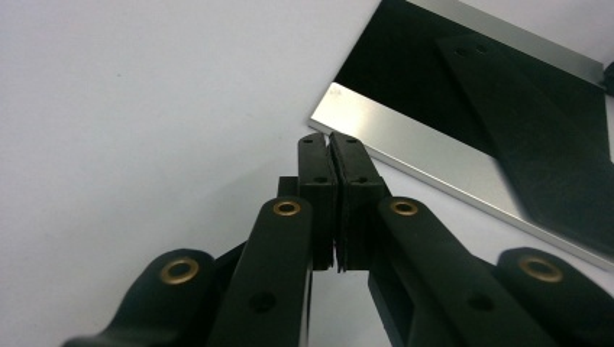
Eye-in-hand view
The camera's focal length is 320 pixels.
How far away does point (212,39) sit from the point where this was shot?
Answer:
Close to 17.7 cm.
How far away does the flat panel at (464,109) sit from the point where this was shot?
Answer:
Close to 18.5 cm.
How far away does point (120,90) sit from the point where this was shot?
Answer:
Close to 14.9 cm.
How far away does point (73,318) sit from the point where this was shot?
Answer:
Close to 10.1 cm.
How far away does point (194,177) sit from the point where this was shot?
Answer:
Close to 13.4 cm.
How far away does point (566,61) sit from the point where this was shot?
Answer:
Close to 23.3 cm.
